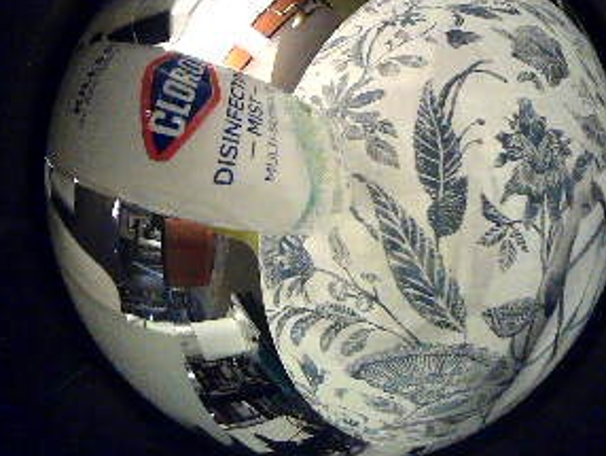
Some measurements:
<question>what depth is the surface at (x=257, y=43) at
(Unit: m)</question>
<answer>approximately 2.435 m</answer>
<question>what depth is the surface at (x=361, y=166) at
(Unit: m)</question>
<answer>approximately 0.107 m</answer>
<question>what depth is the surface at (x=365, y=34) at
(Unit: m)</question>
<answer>approximately 0.085 m</answer>
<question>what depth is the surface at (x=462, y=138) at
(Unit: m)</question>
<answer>approximately 0.055 m</answer>
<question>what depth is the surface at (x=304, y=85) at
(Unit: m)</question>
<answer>approximately 0.155 m</answer>
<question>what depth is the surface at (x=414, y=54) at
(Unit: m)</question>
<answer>approximately 0.058 m</answer>
